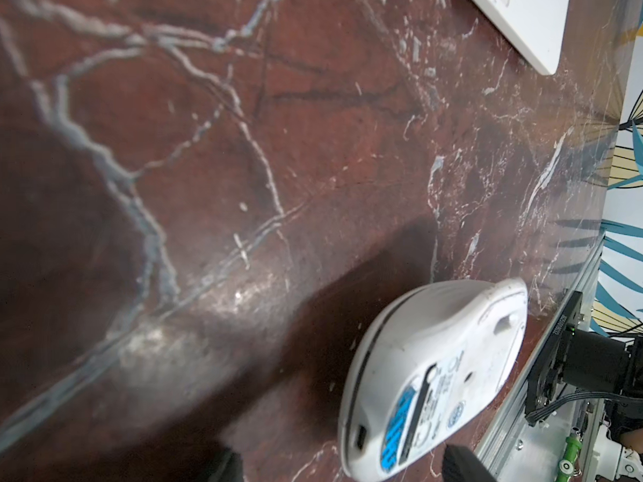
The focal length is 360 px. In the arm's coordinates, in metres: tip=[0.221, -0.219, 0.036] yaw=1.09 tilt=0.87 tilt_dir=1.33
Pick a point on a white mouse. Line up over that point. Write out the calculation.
White mouse: pixel (436, 371)
Where the gripper would land: (282, 417)
Gap right in the image ≈ 0.038 m
Gap up in the image ≈ 0.010 m
Image right, in the arm's axes = (cos(yaw), sin(yaw)) = (cos(1.09), sin(1.09)) = (0.462, 0.887)
Image up, in the arm's axes = (-sin(yaw), cos(yaw)) = (-0.887, 0.462)
Move = gap right × image right + gap up × image up = 0.038 × (0.462, 0.887) + 0.010 × (-0.887, 0.462) = (0.009, 0.038) m
Target = tip + move = (0.221, -0.219) + (0.009, 0.038) = (0.230, -0.181) m
Distance to move = √(0.009² + 0.038²) = 0.039 m
Lined up already (within 0.02 m)? 0.039 ≥ 0.02, so no
